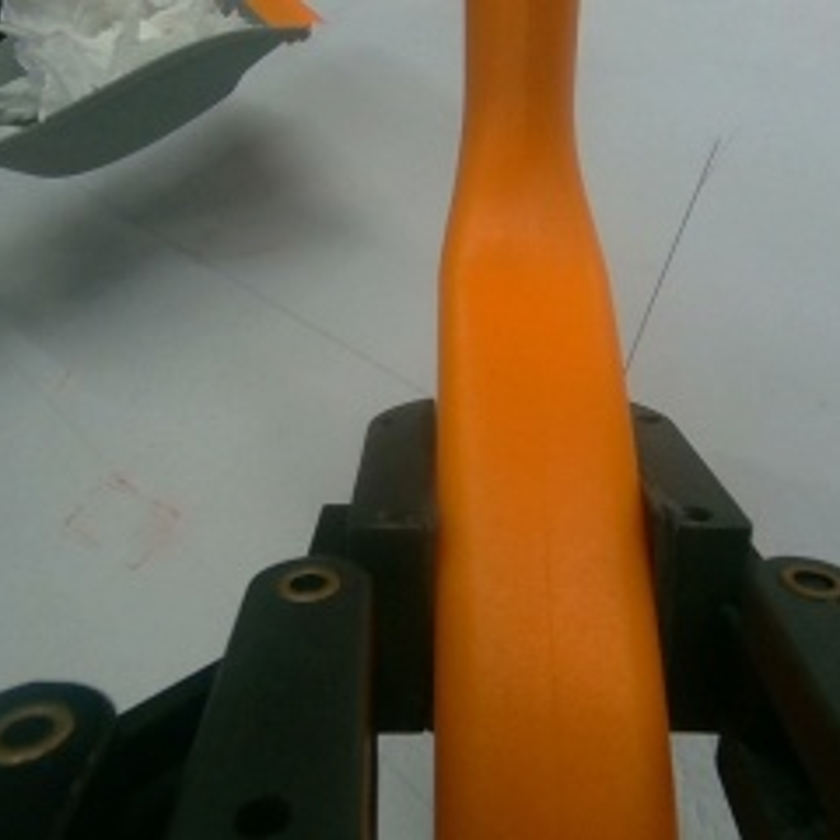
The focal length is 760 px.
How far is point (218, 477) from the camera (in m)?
0.266
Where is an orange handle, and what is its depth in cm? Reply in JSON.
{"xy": [547, 715], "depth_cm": 7.1}
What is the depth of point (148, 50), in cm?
29.4
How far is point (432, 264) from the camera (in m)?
0.307
